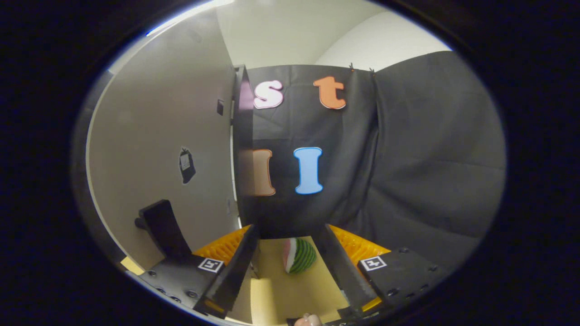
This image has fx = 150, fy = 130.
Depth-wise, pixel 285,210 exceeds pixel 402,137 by 35.3 cm.
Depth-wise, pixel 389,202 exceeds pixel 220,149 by 37.8 cm.
